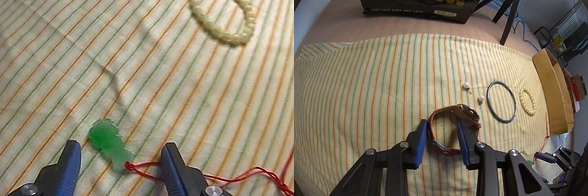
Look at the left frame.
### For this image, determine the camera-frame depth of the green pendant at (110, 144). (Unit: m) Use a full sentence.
From the viewpoint of this photo, the green pendant at (110, 144) is 0.127 metres away.

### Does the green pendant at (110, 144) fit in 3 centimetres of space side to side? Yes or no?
yes

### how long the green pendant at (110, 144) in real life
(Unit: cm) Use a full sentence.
Physically, the green pendant at (110, 144) is about 2.9 centimetres in length.

